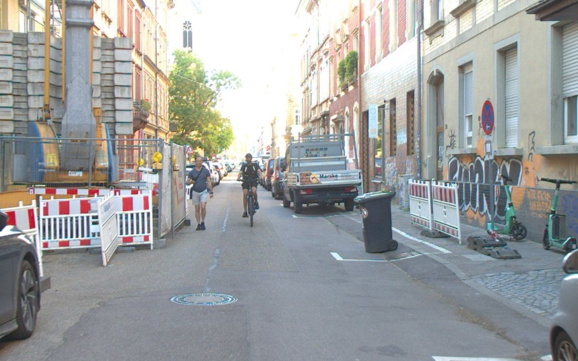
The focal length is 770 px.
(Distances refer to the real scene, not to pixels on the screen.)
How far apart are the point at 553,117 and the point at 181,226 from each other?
9.18 meters

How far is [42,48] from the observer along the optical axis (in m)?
17.9

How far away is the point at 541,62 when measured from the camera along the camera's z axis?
562 inches

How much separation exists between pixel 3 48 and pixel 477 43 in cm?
1103

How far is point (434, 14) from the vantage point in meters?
22.4

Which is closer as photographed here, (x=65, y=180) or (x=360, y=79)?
(x=65, y=180)

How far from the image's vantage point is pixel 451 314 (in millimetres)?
8550

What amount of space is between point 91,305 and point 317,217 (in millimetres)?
15045

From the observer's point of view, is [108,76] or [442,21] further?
[442,21]

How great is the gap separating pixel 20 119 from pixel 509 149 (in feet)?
36.4

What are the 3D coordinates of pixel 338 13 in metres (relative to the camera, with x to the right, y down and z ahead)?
(2.86, -9.15, 43.76)

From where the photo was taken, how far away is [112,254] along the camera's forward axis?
1326 centimetres

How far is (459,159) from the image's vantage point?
1965cm

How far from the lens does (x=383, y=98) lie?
2997 centimetres

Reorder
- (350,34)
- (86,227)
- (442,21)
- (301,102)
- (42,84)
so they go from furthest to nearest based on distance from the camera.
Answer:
1. (301,102)
2. (350,34)
3. (442,21)
4. (86,227)
5. (42,84)

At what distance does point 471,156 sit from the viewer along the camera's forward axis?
18533 millimetres

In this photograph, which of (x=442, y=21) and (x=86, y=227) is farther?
(x=442, y=21)

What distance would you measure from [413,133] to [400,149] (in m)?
1.41

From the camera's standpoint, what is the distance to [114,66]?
61.5ft

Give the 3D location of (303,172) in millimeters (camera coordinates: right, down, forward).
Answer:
(440, -239, 24039)

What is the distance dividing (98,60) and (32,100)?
180 centimetres

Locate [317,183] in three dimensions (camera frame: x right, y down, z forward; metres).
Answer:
(0.90, 0.08, 24.08)

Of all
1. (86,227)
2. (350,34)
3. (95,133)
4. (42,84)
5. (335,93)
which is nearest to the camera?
(95,133)
